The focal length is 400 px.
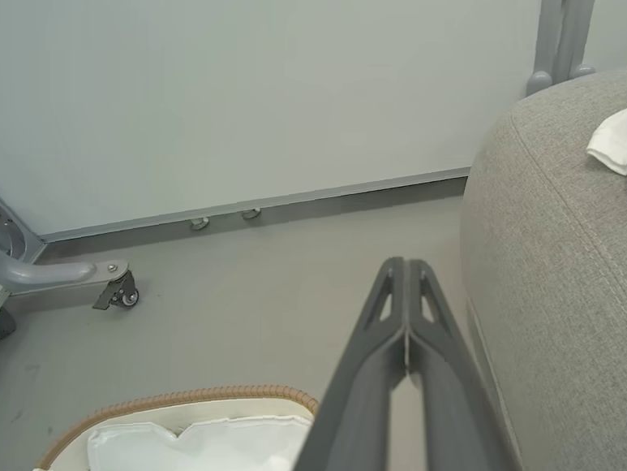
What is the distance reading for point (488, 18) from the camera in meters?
0.520

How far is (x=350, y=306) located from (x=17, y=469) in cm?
50.1

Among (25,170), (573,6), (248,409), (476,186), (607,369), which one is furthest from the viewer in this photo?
(25,170)

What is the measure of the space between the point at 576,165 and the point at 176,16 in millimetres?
536

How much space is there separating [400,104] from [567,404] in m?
0.515

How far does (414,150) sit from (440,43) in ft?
0.582

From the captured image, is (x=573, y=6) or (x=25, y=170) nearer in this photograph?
(x=573, y=6)

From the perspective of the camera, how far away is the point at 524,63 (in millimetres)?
553

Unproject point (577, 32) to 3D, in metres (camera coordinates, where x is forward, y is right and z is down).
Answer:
(0.515, 0.381, -0.300)

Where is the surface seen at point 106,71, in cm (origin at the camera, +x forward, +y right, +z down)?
(62.4, -29.0, -23.4)

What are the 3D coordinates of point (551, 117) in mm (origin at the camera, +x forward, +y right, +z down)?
(296, 193, -97)

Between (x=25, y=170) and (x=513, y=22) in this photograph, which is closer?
(x=513, y=22)

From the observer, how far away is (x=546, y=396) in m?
0.226

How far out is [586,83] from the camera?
1.003ft

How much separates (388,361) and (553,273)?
0.681 ft

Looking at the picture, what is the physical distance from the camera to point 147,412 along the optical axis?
434 millimetres

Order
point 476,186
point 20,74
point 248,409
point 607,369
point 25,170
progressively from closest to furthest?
point 607,369 < point 476,186 < point 248,409 < point 20,74 < point 25,170

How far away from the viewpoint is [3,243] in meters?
0.798

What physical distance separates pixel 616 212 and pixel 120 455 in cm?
50.2

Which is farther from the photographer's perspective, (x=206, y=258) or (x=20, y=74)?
(x=206, y=258)

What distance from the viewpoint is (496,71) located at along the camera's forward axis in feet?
1.856

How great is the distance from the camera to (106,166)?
0.738 meters

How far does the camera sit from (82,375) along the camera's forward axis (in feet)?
2.243
